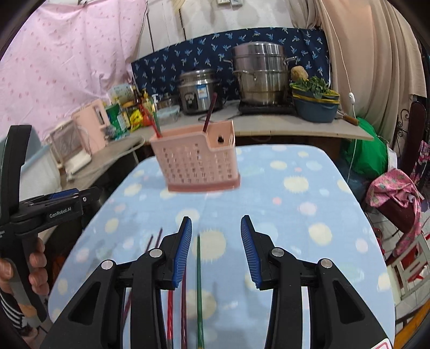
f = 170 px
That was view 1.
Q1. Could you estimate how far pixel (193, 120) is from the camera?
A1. 81.2 cm

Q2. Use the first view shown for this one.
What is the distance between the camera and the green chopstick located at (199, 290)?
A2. 20.9 cm

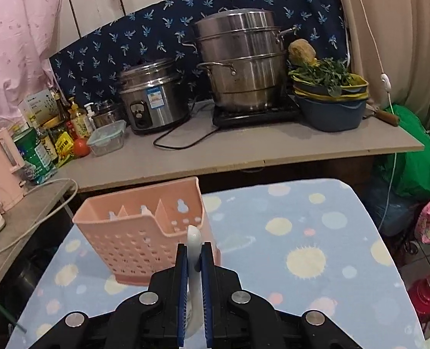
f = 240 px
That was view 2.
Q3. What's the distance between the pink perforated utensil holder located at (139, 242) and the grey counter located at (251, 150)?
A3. 40.1 cm

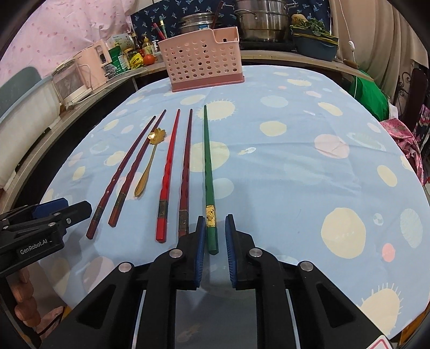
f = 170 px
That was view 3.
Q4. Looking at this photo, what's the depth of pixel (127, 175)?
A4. 19.1 cm

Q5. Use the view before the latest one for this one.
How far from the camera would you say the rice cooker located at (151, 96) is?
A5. 79.1 cm

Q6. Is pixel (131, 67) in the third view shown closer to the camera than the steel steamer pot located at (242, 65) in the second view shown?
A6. no

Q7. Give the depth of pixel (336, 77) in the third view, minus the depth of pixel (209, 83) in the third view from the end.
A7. -29.1 cm

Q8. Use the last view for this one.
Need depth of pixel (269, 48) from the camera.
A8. 59.6 cm

